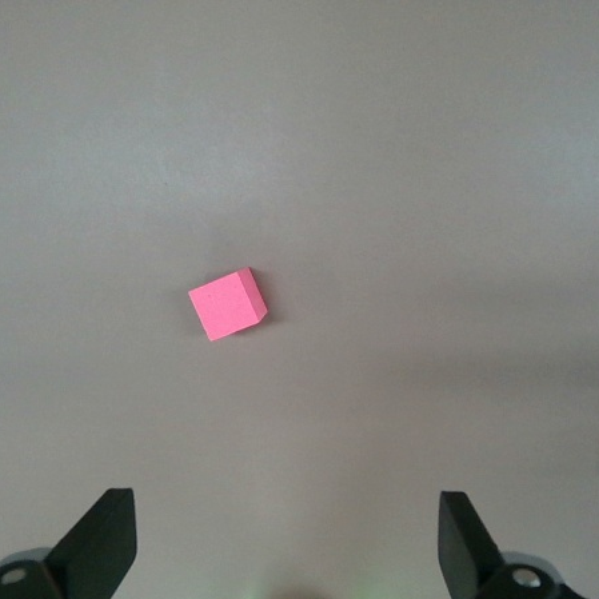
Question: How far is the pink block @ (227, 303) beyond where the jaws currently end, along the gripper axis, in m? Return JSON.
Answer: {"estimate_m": 0.405}

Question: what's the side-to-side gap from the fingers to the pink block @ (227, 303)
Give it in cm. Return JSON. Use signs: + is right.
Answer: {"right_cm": -9.0}

